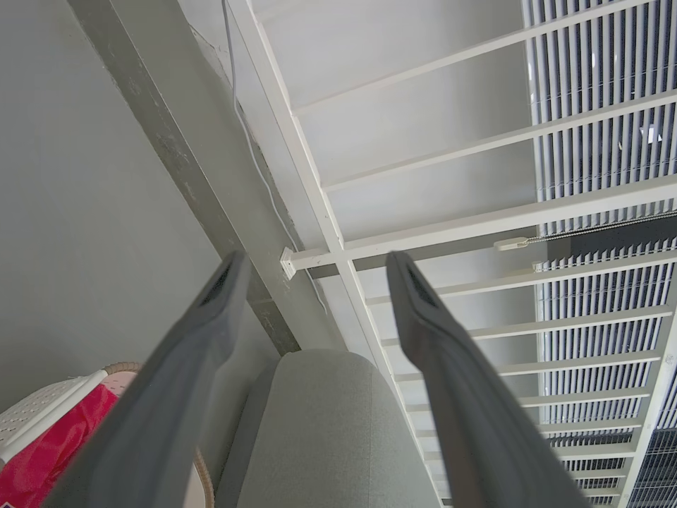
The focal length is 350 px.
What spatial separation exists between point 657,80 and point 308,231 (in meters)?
0.93

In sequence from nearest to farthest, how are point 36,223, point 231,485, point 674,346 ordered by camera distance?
1. point 36,223
2. point 231,485
3. point 674,346

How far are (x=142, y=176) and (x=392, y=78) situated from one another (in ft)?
1.71

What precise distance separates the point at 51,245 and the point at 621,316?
136.5 cm

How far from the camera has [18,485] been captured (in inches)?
12.27

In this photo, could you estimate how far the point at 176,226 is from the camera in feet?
2.25

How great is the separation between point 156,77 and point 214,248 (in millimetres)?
377

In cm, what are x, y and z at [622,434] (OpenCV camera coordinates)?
(104.1, 66.3, 133.4)

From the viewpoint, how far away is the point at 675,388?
1245 millimetres

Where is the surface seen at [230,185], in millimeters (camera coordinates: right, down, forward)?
(-255, -161, 788)

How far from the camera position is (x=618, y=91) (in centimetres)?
70.8

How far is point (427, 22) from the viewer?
834mm

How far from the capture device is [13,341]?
371mm

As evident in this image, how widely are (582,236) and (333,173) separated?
0.70m

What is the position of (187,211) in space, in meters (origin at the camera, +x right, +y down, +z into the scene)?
(-0.332, -0.094, 0.726)

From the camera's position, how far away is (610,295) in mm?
1038

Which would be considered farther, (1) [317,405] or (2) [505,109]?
(2) [505,109]

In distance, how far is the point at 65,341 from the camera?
1.419ft

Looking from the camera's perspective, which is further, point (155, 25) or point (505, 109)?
point (505, 109)

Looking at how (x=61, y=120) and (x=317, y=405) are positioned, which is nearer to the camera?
(x=61, y=120)

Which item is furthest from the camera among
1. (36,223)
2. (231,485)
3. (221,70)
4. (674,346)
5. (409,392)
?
(409,392)

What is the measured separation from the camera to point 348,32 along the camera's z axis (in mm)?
854

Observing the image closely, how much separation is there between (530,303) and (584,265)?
25.7 cm
